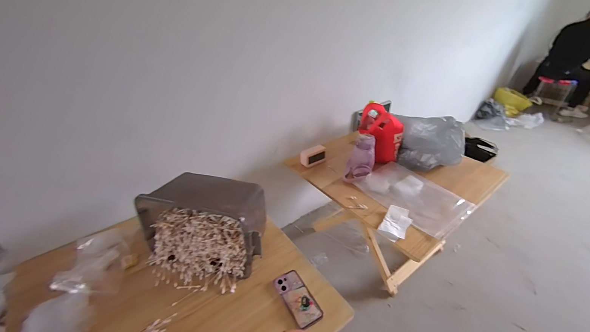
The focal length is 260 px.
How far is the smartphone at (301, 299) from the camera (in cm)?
72.6
